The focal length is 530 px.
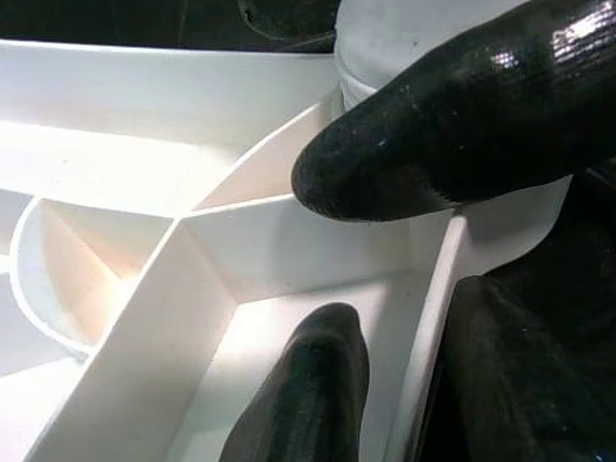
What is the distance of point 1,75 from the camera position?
0.654 feet

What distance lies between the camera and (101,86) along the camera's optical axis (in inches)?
7.16

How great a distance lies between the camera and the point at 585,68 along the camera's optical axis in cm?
6.4

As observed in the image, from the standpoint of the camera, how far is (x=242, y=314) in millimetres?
135

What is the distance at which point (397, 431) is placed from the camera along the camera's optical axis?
0.069m

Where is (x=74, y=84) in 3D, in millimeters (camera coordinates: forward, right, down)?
(187, -79, -50)

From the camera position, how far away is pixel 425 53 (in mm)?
77

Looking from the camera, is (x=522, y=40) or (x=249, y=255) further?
(x=249, y=255)

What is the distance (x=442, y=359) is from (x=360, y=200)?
0.103 ft

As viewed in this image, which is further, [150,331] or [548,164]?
[150,331]

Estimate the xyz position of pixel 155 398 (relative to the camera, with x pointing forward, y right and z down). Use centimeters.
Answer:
(11.1, -3.2, 3.5)

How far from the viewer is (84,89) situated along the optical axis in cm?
18.7

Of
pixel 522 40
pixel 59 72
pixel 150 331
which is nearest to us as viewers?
pixel 522 40

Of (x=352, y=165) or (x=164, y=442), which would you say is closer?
(x=352, y=165)

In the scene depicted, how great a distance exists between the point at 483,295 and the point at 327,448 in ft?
0.122

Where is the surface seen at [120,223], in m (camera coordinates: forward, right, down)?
(0.124, -0.043, -0.002)

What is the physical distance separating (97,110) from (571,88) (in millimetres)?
167

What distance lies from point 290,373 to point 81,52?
0.480ft

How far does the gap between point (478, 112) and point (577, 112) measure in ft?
0.042

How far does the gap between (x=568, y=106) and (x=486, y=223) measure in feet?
0.116

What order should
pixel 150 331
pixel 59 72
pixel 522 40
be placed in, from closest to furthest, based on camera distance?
pixel 522 40 < pixel 150 331 < pixel 59 72

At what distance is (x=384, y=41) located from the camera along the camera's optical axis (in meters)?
0.082

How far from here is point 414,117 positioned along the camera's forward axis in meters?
0.075
